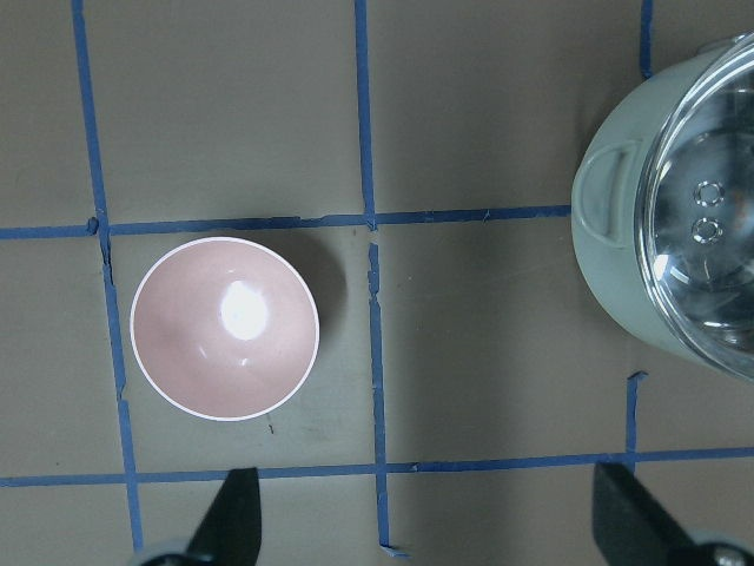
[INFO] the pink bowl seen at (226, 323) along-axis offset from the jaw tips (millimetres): 332
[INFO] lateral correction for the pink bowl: left
